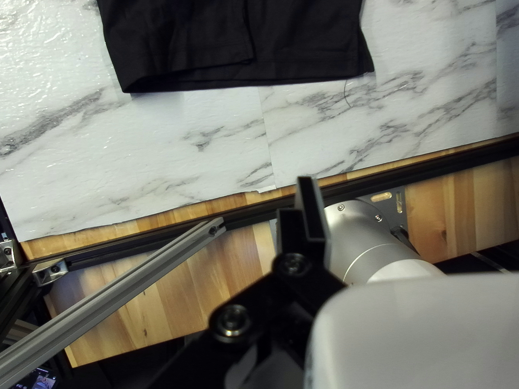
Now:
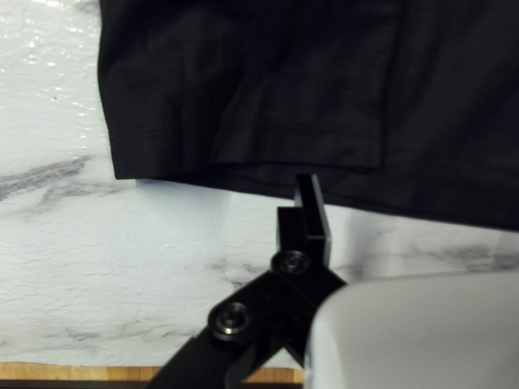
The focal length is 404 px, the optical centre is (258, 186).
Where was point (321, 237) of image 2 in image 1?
on the gripper
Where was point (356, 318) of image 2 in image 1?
on the gripper
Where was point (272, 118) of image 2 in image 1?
[194, 44]
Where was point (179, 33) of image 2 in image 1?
[139, 7]
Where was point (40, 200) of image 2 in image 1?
[80, 120]
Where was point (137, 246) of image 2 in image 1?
[140, 135]
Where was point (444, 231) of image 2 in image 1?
[299, 88]
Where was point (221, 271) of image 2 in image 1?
[189, 140]
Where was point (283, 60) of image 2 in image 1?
[192, 13]
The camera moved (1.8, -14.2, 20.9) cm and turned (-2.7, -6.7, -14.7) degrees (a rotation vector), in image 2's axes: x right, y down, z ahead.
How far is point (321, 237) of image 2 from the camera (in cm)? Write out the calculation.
Same point in image 1: it moves with the camera, so can't triangulate
Depth ≈ 11.2 cm
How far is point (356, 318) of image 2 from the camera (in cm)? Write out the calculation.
Same point in image 1: it moves with the camera, so can't triangulate
Depth ≈ 7.3 cm
